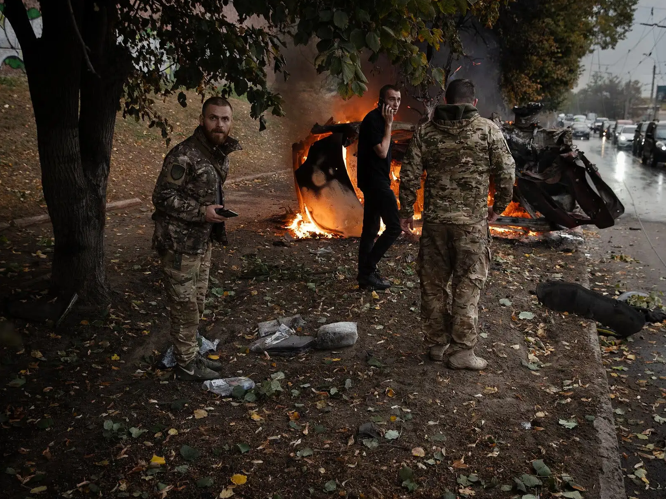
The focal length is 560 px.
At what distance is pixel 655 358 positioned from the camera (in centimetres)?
520

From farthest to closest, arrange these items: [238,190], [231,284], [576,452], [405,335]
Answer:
[238,190]
[231,284]
[405,335]
[576,452]

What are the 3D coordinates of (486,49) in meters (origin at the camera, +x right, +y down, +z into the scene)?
(5.16, -6.71, 18.69)

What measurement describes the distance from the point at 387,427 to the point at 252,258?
410 centimetres

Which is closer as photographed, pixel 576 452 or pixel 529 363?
pixel 576 452

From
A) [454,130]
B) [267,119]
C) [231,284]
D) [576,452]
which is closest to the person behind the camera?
[576,452]

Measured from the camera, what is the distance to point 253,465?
3320 mm

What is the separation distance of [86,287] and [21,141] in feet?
28.5

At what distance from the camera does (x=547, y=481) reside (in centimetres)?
318

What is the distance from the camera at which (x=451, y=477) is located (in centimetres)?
324

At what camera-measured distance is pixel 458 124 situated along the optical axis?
4193 mm

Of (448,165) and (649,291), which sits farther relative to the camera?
(649,291)

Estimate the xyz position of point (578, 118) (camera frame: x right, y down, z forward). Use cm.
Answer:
(2599, -1381, 5873)

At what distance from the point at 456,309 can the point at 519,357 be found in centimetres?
92

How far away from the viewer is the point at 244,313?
557 cm

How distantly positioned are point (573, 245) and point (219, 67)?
6.76 meters

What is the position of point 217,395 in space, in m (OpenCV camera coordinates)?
(-0.83, 1.05, 4.09)

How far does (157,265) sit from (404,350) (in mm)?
3416

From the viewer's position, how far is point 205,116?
3861 mm

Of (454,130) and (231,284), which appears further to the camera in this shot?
(231,284)

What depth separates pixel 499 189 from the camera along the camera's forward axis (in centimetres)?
433

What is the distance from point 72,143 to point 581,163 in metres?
7.09

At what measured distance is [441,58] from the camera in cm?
1723
